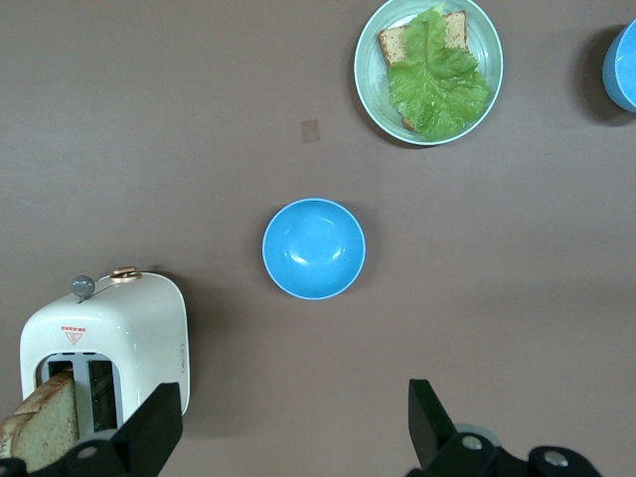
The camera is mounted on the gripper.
Q1. Compare the spot at (359, 167) with the spot at (43, 393): which one is closer to the camera?
A1. Measured from the camera, the closer of the spot at (359, 167) and the spot at (43, 393) is the spot at (43, 393).

Q2. Is the spot at (70, 395) more distant from the camera than 0.78 m?
A2. Nope

Q3. Depth to the spot at (143, 397), please.
A3. The distance between the camera and the spot at (143, 397) comes out to 0.43 m.

Q4. What is the direct line distance between the spot at (618, 412) and the spot at (43, 393)?
A4. The spot at (618, 412) and the spot at (43, 393) sit about 0.79 m from each other.

Q5. Estimate the depth separation of the spot at (618, 412) relative to the spot at (386, 118).
A5. The range offset of the spot at (618, 412) beyond the spot at (386, 118) is 0.08 m.

Q6. Estimate the distance from the camera to the spot at (245, 203).
A6. The range from the camera to the spot at (245, 203) is 0.55 m.

